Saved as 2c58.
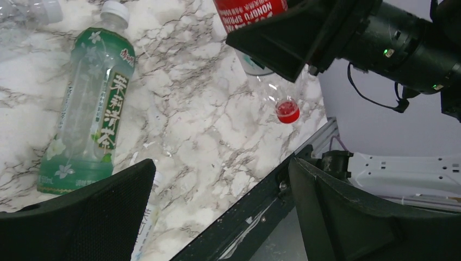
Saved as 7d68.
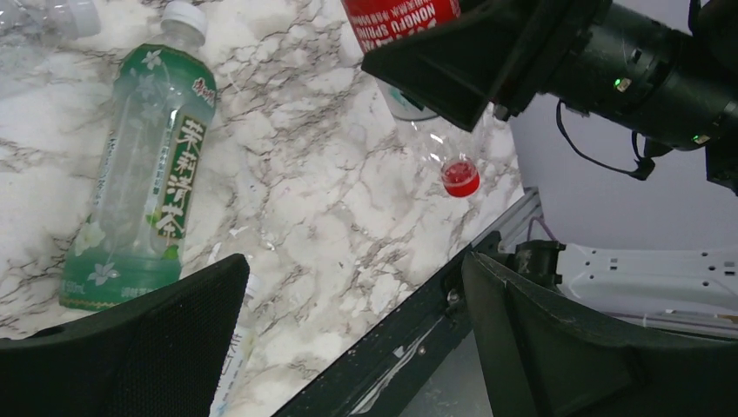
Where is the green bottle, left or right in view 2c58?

left

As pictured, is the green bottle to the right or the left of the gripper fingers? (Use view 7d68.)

left

